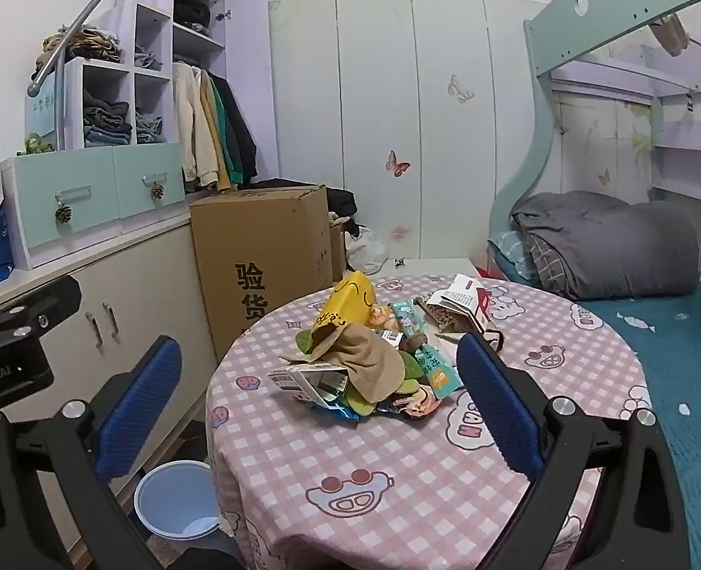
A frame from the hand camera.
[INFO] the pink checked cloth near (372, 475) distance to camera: 0.256 m.
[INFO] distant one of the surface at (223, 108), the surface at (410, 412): The surface at (223, 108).
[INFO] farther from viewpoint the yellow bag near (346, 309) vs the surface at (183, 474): The surface at (183, 474).
